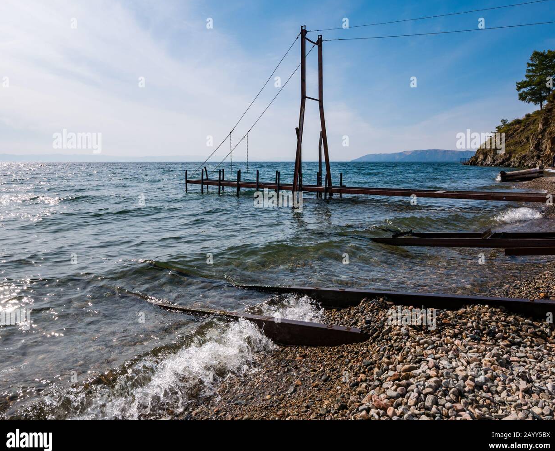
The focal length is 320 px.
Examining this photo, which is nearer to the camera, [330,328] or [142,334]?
[330,328]

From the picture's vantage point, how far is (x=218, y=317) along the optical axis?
6.54m

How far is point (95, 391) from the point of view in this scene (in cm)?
470

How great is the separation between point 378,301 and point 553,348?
2.60 m

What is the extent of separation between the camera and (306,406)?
3978 millimetres

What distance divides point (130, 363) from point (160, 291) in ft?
11.2

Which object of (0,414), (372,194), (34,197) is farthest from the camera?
(34,197)

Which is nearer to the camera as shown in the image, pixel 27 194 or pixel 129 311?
pixel 129 311

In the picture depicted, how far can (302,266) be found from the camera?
34.1 ft

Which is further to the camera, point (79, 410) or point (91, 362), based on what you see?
point (91, 362)

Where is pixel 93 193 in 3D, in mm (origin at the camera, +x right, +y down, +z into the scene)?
(-20261, -3527, 35599)

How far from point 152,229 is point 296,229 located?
7.63 m

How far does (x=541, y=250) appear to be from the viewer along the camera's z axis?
8.31m

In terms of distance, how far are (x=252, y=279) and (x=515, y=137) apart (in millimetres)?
84841

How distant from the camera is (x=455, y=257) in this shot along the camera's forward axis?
10829 millimetres

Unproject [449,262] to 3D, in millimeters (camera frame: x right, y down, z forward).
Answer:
(5441, 1182, 10237)

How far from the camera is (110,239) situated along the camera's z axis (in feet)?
47.5

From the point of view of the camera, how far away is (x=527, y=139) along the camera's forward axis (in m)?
66.2

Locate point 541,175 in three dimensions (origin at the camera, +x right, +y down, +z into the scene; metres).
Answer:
(30.71, -5.79, 37.49)

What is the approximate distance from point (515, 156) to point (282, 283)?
7593 centimetres

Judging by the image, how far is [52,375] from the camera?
201 inches

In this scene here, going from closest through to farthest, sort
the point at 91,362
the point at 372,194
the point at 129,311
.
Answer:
the point at 91,362 < the point at 129,311 < the point at 372,194

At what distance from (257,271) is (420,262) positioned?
5.24 meters
